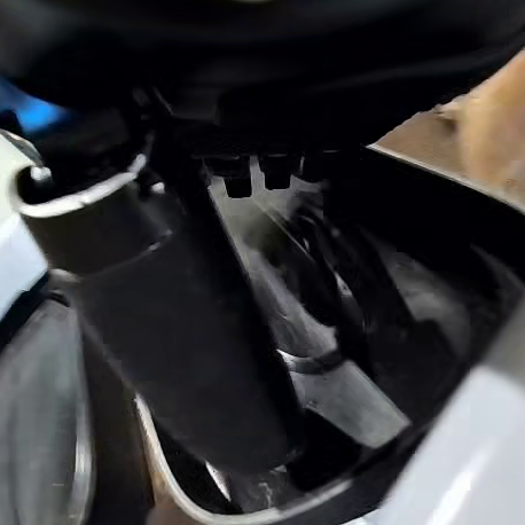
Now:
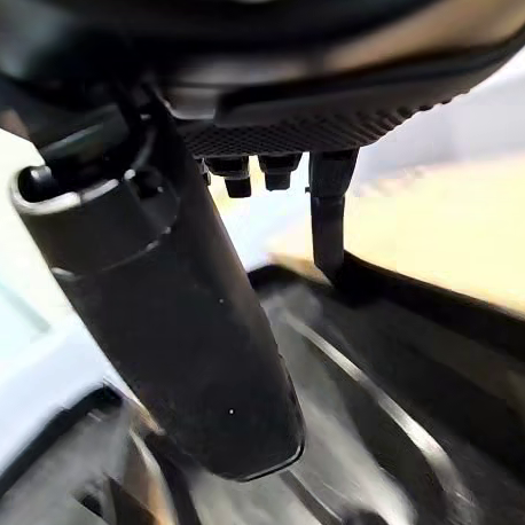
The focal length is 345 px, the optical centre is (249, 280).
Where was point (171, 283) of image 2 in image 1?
on the gripper
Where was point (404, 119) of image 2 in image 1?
on the gripper
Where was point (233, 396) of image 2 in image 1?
on the gripper
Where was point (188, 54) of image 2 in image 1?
on the gripper
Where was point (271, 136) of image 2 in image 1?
on the gripper
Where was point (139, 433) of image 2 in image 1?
hidden
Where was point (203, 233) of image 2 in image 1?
on the gripper
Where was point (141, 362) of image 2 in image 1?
on the gripper
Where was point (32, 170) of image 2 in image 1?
on the gripper
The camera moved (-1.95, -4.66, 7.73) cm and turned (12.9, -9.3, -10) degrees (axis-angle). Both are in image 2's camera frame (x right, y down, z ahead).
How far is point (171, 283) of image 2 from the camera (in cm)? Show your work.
In image 1: it moves with the camera, so can't triangulate
Estimated depth: about 6.0 cm
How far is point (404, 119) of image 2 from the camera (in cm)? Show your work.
In image 1: it moves with the camera, so can't triangulate
Estimated depth: about 6.9 cm
